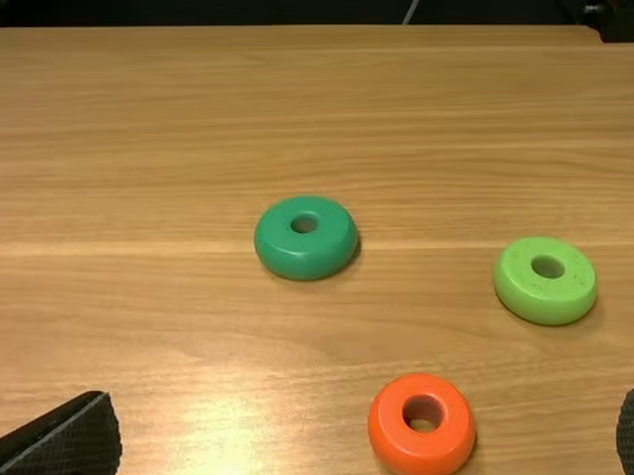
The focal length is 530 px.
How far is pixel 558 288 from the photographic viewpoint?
25.3cm

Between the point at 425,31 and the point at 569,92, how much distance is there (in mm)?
178

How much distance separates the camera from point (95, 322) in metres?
0.281

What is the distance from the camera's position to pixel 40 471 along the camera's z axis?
6.9cm

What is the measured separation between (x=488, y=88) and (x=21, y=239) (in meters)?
0.373

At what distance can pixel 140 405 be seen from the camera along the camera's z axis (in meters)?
0.243

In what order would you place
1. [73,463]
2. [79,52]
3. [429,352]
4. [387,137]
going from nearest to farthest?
[73,463] < [429,352] < [387,137] < [79,52]

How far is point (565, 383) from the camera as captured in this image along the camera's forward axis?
235mm

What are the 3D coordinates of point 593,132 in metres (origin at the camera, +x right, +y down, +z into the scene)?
(0.215, -0.082, 0.394)

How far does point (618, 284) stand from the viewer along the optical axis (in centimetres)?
27.8

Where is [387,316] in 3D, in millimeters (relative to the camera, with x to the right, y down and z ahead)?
(37, 41, 272)

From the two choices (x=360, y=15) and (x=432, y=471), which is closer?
(x=432, y=471)

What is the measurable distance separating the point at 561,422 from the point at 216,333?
0.547 feet

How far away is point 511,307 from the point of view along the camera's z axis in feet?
0.865

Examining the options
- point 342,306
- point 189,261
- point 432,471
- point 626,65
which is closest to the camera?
point 432,471

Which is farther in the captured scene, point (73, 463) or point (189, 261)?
point (189, 261)

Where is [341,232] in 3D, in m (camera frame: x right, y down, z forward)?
(0.014, -0.003, 0.293)

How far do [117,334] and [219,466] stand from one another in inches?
3.66

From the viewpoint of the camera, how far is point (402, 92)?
1.489 ft

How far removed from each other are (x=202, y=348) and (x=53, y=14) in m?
0.524

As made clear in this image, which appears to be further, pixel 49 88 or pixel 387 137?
pixel 49 88

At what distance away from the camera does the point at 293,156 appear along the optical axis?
0.386 m

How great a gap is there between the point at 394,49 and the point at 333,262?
31.4 cm
